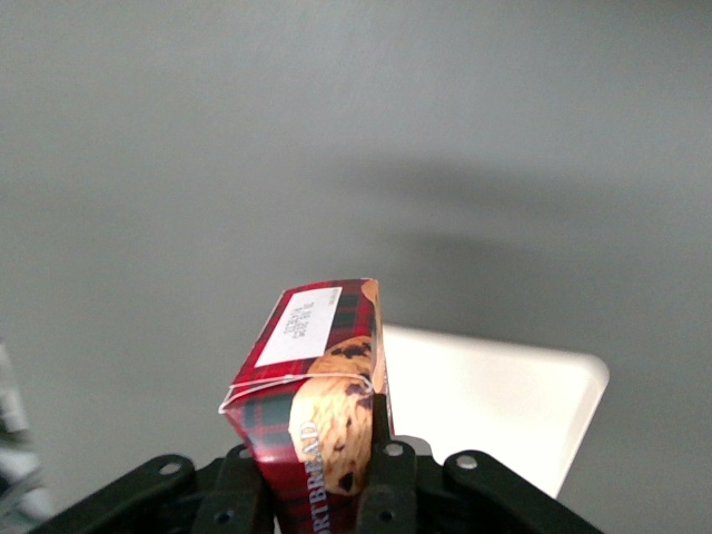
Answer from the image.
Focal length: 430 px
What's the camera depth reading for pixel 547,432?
0.447 m.
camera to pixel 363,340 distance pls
Looks like 0.120 m.
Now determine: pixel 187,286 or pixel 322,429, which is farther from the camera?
Pixel 187,286, by depth.
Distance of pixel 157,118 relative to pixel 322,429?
Estimated: 0.358 m.
